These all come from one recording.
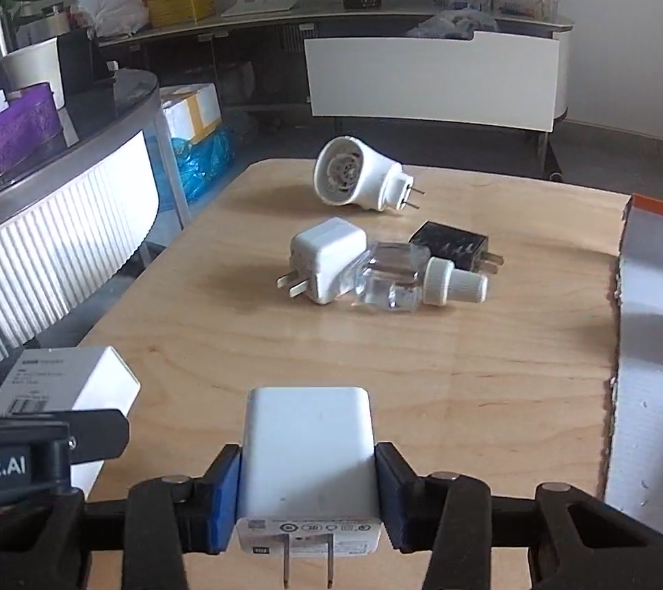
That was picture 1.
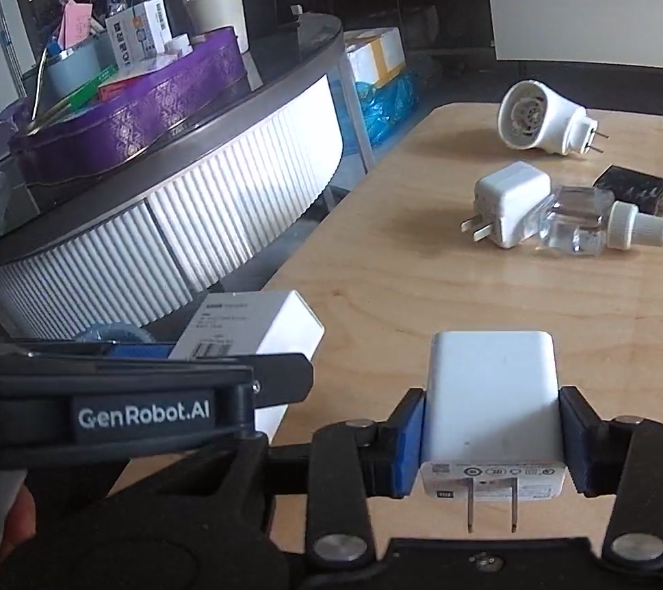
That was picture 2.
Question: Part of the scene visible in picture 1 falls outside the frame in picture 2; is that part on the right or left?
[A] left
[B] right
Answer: [B] right

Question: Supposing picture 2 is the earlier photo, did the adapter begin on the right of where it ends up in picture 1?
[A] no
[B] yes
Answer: [B] yes

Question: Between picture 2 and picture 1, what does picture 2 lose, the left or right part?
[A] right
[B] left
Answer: [A] right

